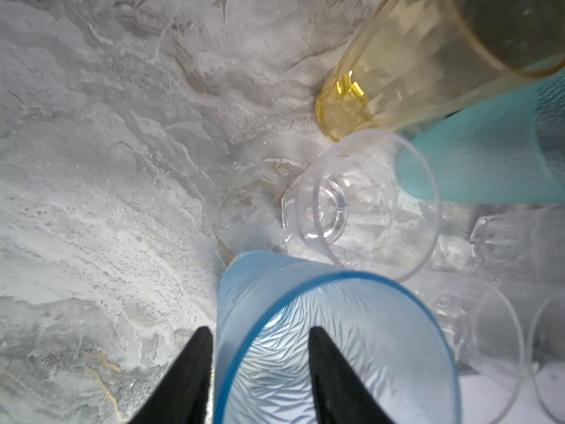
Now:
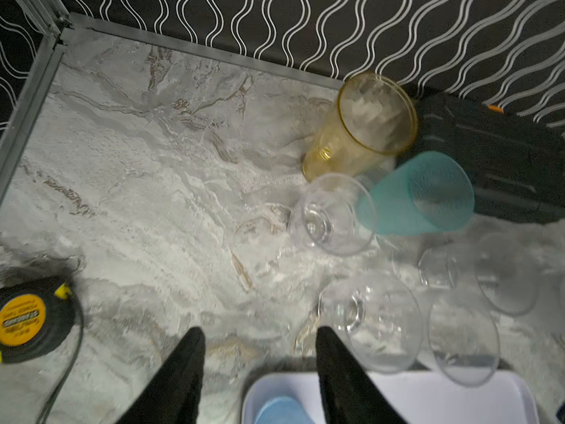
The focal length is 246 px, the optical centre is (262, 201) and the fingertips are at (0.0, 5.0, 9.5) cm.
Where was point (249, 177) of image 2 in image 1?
[239, 118]
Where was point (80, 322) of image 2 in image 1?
out of view
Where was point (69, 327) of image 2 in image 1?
out of view
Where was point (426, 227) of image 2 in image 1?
[544, 196]
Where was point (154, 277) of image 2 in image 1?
[93, 285]
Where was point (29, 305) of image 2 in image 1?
out of view
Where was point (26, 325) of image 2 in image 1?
out of view
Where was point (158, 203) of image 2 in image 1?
[88, 164]
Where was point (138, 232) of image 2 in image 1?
[58, 215]
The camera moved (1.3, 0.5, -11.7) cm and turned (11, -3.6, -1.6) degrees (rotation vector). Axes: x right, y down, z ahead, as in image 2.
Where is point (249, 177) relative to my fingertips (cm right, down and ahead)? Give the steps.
Same point in image 1: (239, 118)
Lens distortion: small
With the camera's turn undone = (239, 118) rotated by (-11, 3.6, 1.6) degrees = (257, 168)
Shift in y = 168 - 177 = -9 px, too small to triangulate
Depth ≈ 34.3 cm
Right of the camera ≈ -1.8 cm
Down from the camera ≈ -3.1 cm
From the fingertips = (right, down, depth) - fingertips = (-1.8, -3.1, 34.3) - (0.0, 5.0, 9.5) = (-1.8, -8.1, 24.8) cm
Between the fingers? no
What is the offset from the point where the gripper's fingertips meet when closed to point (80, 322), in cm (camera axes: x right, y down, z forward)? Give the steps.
Same point in image 1: out of view, so can't triangulate
Depth ≈ 26.2 cm
Right of the camera ≈ -19.4 cm
Down from the camera ≈ 12.2 cm
From the fingertips = (right, down, depth) - fingertips = (-19.4, 12.2, 26.2) - (0.0, 5.0, 9.5) = (-19.4, 7.2, 16.7) cm
Between the fingers? no
